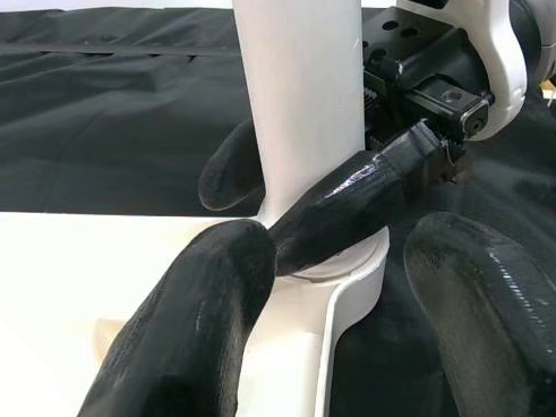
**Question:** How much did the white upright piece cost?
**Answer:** I can't tell its price from the photo.

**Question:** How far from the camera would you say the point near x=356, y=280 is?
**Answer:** 17.9 centimeters

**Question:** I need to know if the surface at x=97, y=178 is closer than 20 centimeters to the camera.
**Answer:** no

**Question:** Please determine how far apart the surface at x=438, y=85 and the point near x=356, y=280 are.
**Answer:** 7.9 centimeters

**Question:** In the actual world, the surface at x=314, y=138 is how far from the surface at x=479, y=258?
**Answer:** 8.9 centimeters

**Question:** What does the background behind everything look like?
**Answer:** It is mostly a black, slightly wrinkled sheet-like covering.

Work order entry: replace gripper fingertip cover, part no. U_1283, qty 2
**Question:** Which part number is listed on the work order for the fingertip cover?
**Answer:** U_1283

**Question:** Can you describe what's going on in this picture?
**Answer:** Dark, rounded robot fingers are around a smooth white upright piece that meets a white base with a curved rim, with black and white robot hardware behind it and a black sheet in the background.

